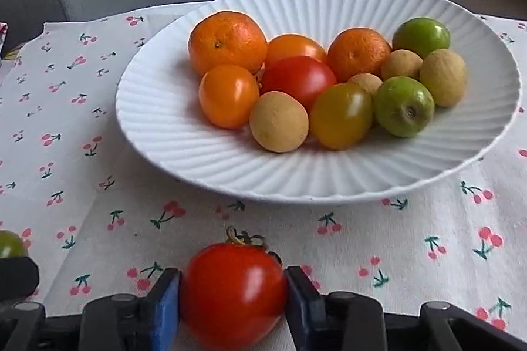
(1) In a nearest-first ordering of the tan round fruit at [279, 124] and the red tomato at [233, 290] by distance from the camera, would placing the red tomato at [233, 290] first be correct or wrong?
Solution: Correct.
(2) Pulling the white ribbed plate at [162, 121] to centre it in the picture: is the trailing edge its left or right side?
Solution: Left.
